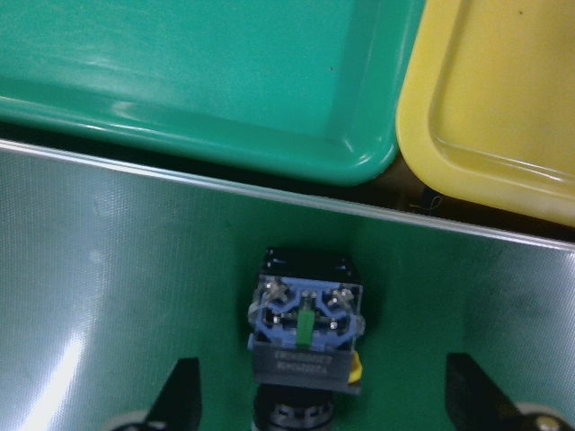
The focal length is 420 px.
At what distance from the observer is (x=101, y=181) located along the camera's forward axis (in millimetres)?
152

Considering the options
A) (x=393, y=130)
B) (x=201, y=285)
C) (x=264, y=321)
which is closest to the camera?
(x=264, y=321)

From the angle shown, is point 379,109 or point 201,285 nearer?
point 201,285

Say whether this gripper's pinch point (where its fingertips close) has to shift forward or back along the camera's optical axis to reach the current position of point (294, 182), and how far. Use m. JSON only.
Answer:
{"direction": "forward", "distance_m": 0.043}

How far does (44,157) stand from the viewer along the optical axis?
15.1cm

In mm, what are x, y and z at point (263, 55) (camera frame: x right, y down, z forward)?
(-13, -80, 208)

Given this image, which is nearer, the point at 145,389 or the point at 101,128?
the point at 145,389

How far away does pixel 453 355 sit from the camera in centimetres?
14.1

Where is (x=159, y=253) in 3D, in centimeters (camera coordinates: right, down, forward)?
(-4.9, 1.4, 15.7)

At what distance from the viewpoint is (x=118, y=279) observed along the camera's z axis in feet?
0.521

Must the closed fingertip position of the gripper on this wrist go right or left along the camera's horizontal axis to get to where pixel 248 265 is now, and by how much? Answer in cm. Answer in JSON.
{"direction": "left", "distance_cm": 2.7}

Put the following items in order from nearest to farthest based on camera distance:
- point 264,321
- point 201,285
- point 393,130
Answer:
point 264,321
point 201,285
point 393,130

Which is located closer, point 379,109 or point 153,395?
point 153,395

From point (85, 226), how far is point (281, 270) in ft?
0.249

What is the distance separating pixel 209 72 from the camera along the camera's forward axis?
8.26 inches

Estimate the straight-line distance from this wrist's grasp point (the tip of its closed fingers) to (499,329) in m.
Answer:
0.071

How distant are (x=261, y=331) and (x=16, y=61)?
0.613 feet

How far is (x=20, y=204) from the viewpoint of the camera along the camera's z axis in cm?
15.4

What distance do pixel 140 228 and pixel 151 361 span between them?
0.054 metres

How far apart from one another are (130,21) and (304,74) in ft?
0.293

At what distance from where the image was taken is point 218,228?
0.155m

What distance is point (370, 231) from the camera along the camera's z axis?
0.155 meters

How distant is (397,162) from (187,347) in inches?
5.23

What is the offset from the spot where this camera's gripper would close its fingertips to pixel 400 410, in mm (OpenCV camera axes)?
(33, 22, 9)

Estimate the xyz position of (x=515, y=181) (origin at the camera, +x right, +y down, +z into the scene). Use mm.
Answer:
(104, -16, 193)

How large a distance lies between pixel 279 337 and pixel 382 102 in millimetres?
121

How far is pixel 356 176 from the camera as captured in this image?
0.197m
